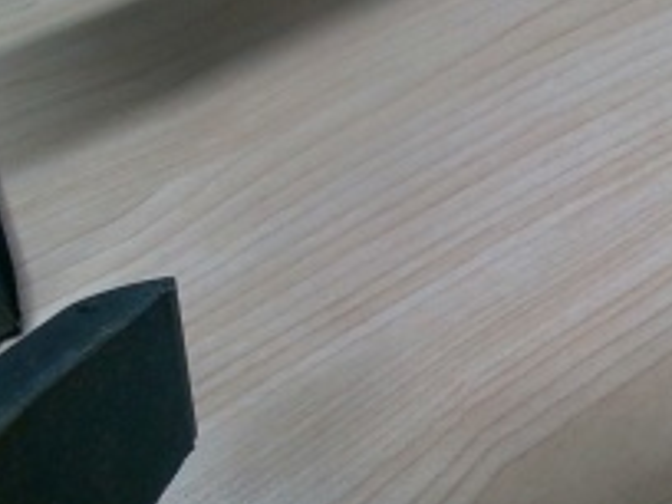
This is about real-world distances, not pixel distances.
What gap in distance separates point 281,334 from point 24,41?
16.1cm

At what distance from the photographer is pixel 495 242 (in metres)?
0.135

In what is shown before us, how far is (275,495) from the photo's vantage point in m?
0.114

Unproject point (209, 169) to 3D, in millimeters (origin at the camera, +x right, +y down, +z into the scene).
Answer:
(-28, -19, 174)

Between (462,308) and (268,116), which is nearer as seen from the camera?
(462,308)

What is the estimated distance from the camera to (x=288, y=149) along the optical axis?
0.171 m

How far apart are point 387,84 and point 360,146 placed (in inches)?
0.92

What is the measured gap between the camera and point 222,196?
0.545ft

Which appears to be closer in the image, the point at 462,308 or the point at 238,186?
the point at 462,308

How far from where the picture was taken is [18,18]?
25.8 cm

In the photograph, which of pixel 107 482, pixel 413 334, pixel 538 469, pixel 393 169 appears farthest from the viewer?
pixel 393 169

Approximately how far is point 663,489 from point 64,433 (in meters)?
0.077

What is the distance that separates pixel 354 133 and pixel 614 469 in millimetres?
98

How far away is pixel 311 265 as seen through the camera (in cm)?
14.4

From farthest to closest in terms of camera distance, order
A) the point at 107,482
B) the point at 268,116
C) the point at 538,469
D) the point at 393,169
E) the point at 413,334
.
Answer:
1. the point at 268,116
2. the point at 393,169
3. the point at 413,334
4. the point at 538,469
5. the point at 107,482

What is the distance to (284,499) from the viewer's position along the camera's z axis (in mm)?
113

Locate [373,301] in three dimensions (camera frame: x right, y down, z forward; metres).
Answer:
(0.007, 0.009, 0.134)

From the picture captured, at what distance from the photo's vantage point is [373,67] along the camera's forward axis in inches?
7.27

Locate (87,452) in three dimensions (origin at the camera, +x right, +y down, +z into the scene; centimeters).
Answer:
(-2.3, 1.9, 7.1)

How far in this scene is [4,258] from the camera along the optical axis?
0.168 metres

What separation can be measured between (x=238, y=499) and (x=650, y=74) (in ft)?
0.407

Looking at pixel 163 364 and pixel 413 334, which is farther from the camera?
pixel 413 334
